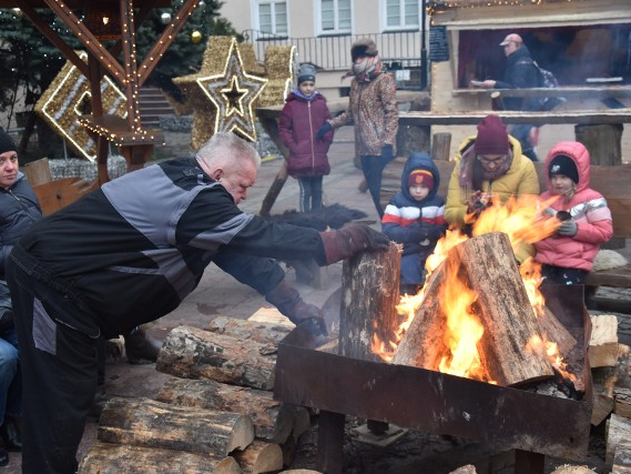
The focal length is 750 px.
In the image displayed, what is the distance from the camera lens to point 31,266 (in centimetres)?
349

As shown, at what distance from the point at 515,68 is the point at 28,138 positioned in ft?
30.2

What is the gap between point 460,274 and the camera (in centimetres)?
359

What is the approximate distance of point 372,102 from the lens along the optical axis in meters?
8.70

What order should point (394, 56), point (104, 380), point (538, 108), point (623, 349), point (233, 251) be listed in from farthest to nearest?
1. point (394, 56)
2. point (538, 108)
3. point (104, 380)
4. point (623, 349)
5. point (233, 251)

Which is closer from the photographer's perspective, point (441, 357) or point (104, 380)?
point (441, 357)

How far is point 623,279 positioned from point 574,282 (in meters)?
0.34

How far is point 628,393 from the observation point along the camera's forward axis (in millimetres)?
3698

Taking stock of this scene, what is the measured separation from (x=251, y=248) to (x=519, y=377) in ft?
4.28

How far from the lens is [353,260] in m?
3.69

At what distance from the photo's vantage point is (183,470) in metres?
3.38

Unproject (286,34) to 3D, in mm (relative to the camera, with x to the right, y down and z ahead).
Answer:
(-996, -6972, 25761)

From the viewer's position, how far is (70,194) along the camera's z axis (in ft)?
20.3

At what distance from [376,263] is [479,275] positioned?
498mm

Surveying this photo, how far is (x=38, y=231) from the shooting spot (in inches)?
140

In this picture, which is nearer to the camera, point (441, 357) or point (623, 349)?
point (441, 357)

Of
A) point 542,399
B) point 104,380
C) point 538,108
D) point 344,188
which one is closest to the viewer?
point 542,399

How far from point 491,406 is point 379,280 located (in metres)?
0.90

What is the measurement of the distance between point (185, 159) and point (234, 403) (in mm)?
1266

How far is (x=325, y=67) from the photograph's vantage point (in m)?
24.9

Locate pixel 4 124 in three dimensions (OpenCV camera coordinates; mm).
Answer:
(-7584, -2736, 18179)

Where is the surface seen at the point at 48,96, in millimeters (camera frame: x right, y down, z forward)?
(-4073, -2146, 11346)

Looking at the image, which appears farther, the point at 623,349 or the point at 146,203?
the point at 623,349
